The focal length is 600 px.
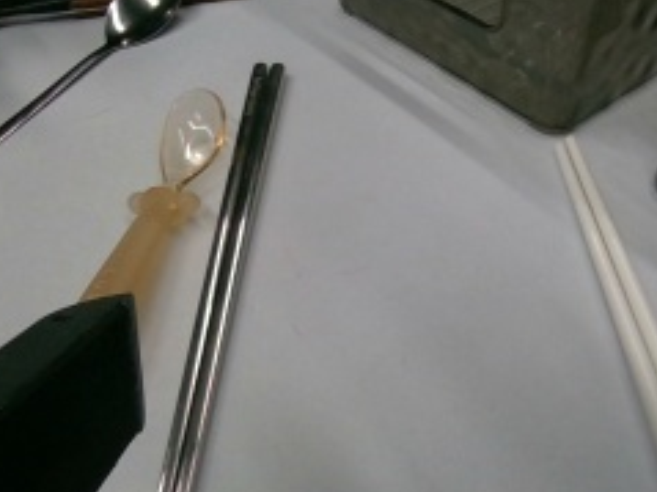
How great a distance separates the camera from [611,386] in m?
0.161

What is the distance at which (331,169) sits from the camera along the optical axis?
234mm

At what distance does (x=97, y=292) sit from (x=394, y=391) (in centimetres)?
9.4

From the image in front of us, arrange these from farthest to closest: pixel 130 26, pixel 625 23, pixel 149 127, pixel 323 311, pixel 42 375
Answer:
pixel 130 26 > pixel 149 127 > pixel 625 23 > pixel 323 311 > pixel 42 375

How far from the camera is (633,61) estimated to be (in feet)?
0.762

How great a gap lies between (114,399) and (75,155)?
20.0 cm

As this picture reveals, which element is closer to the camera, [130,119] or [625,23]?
[625,23]

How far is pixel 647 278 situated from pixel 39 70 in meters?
0.289

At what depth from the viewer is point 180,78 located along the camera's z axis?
28.8 centimetres

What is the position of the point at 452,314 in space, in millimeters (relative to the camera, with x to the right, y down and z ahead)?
(39, 21, 184)

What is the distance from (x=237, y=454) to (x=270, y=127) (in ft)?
0.456

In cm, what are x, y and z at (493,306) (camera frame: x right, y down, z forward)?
(5.2, 1.9, 18.4)

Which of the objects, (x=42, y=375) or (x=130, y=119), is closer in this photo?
(x=42, y=375)

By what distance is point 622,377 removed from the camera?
0.163 m

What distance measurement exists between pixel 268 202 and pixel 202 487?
10.7 centimetres

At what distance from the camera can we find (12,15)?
0.339m

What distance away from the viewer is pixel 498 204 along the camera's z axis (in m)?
0.213

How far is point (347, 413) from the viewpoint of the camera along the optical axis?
0.165 meters

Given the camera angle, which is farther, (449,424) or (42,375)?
(449,424)

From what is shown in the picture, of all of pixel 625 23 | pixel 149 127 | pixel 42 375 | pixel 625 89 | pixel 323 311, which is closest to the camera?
pixel 42 375

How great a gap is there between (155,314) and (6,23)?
23.5cm

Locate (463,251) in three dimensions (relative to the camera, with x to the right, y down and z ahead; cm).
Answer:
(4.6, 0.2, 20.0)

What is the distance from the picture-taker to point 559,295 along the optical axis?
184mm
